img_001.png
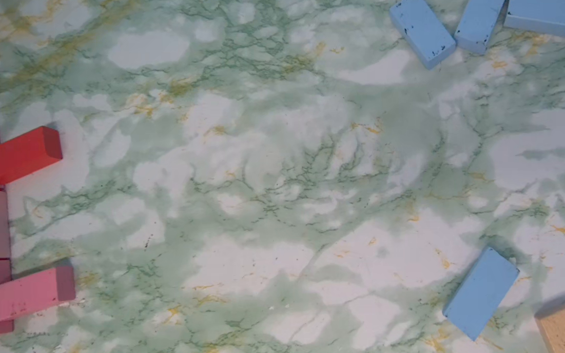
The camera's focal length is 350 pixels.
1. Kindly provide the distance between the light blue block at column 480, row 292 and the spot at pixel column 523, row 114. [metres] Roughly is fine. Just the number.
0.14
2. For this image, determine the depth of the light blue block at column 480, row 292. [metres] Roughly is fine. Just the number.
0.22
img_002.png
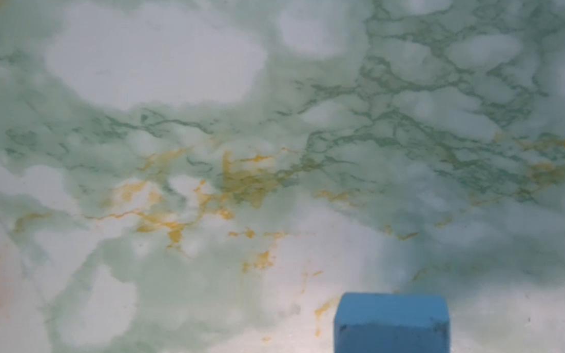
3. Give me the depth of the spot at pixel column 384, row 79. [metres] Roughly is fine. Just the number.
0.12
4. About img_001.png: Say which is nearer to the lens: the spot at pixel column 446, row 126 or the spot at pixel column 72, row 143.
spot at pixel column 446, row 126
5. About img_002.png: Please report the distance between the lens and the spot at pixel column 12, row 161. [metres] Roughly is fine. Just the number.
0.17
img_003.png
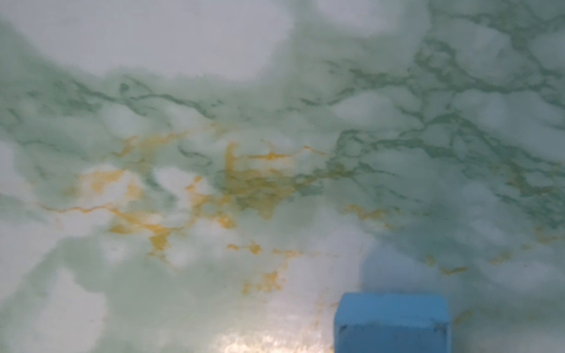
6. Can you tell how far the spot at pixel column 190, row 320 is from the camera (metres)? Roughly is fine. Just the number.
0.12
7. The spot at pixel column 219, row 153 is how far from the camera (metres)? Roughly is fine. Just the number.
0.11
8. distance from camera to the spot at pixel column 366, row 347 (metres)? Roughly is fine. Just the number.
0.07
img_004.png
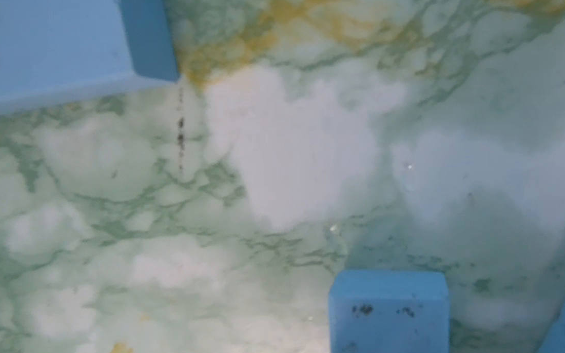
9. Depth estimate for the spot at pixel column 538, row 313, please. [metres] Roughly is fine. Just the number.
0.08
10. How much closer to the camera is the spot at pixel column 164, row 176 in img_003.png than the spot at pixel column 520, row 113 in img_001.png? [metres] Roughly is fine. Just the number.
0.13
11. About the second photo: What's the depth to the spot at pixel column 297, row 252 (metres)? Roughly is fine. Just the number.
0.13
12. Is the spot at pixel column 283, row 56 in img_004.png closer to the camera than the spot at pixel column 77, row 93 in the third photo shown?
Yes.
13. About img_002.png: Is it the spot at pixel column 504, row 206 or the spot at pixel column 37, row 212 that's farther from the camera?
spot at pixel column 37, row 212
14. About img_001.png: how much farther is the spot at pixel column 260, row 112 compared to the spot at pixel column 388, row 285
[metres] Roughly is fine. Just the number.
0.07
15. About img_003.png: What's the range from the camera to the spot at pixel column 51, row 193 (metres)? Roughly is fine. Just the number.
0.13
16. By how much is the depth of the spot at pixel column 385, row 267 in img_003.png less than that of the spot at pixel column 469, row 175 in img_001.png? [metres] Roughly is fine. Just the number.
0.16
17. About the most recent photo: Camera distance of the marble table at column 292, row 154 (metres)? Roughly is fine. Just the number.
0.10
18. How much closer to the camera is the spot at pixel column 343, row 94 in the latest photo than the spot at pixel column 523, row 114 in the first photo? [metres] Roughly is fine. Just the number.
0.16
